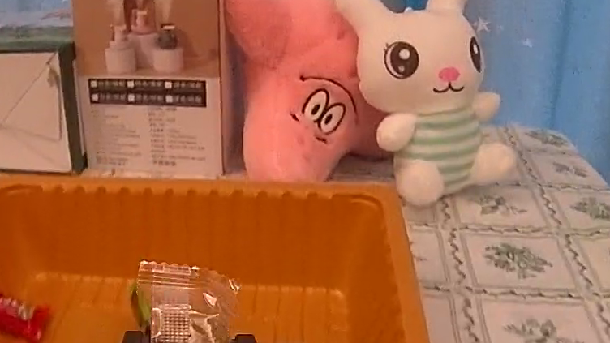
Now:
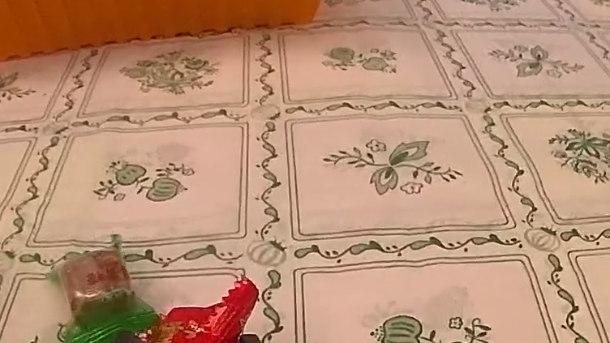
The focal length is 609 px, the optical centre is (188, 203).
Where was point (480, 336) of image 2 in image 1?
out of view
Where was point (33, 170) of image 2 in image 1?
out of view
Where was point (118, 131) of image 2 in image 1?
out of view
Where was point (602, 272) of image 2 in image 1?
out of view
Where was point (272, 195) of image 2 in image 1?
out of view
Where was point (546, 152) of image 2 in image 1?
out of view
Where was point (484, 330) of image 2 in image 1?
out of view
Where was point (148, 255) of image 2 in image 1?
out of view
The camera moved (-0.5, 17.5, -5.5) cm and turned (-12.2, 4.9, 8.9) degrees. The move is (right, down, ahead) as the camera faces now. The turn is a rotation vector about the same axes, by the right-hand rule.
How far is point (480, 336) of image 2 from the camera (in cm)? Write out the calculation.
Same point in image 1: out of view, so can't triangulate
Estimated depth ≈ 16.9 cm
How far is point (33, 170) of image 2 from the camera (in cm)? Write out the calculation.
Same point in image 1: out of view, so can't triangulate
Estimated depth ≈ 26.4 cm
